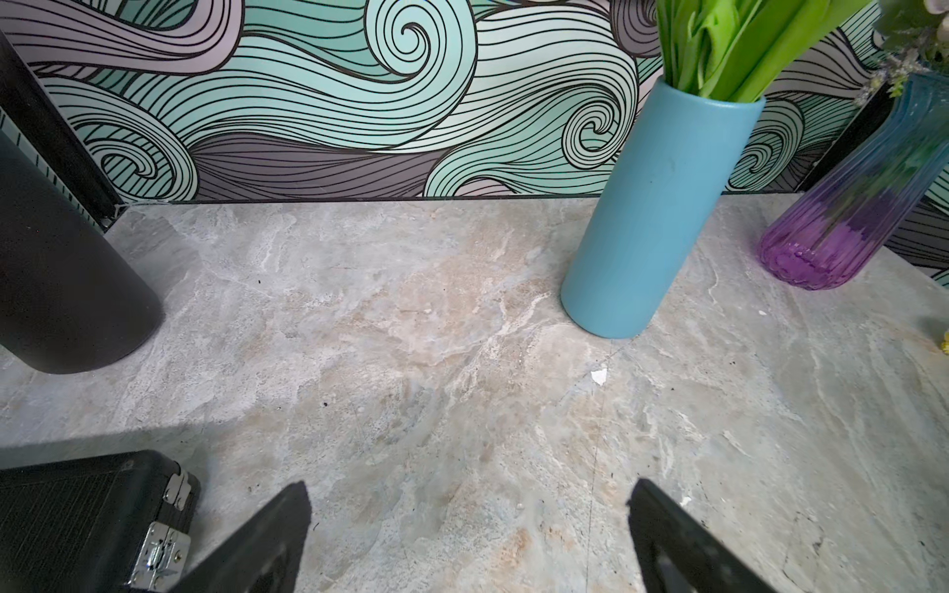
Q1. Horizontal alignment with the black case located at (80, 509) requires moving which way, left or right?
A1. Left.

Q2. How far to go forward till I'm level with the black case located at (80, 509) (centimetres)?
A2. 5.1 cm.

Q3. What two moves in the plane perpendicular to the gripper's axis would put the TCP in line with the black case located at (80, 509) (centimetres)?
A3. Left: 21.1 cm / down: 8.7 cm.

